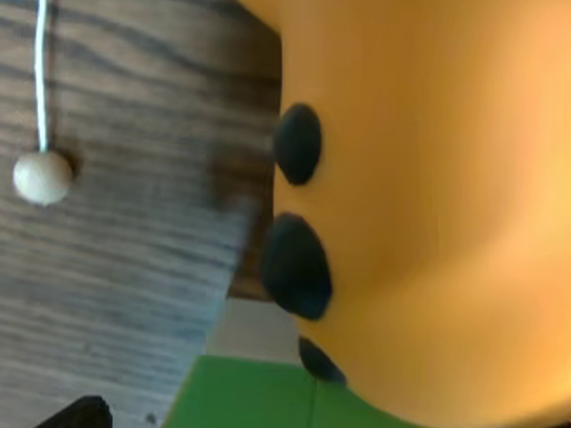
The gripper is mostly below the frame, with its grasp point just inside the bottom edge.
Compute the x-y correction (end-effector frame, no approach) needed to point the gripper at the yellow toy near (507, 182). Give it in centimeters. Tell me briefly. 2.0 centimetres to the right and 5.1 centimetres up, roughly.
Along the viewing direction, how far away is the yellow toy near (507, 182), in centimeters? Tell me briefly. Roughly 5.7 centimetres.
